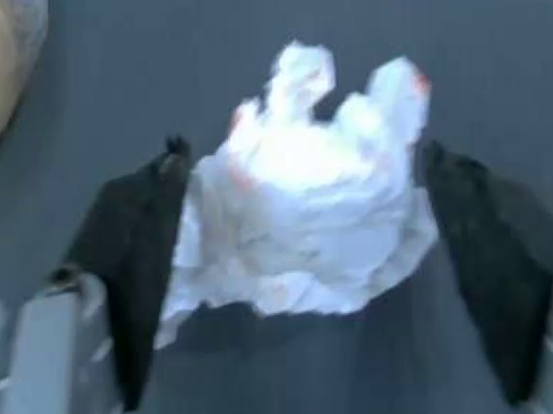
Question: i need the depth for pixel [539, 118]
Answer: 152 mm

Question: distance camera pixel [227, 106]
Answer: 142 mm

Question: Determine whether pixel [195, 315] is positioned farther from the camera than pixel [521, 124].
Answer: No

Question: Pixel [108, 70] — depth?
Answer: 142 mm

